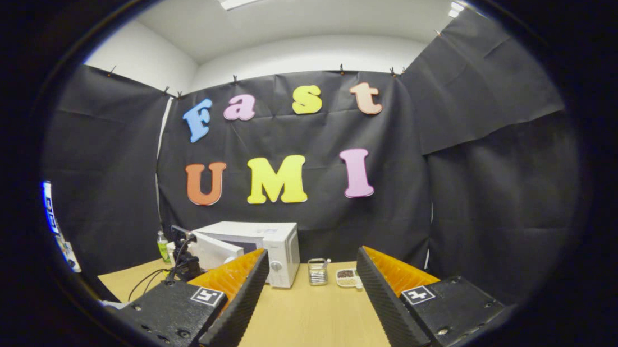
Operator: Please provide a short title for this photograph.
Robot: Robot Gripper Facing a Lettered Backdrop
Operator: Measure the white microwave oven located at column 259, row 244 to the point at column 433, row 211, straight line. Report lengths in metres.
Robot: about 0.871 m
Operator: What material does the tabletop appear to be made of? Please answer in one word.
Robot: Wood
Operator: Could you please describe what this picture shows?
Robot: A fisheye view shows two gripper fingers with orange parts in front of a light wooden table holding a white appliance and a few small items, with colourful letters on a black backdrop behind it.
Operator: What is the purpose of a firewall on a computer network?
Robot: A firewall monitors network traffic and blocks connections that its rules do not permit.
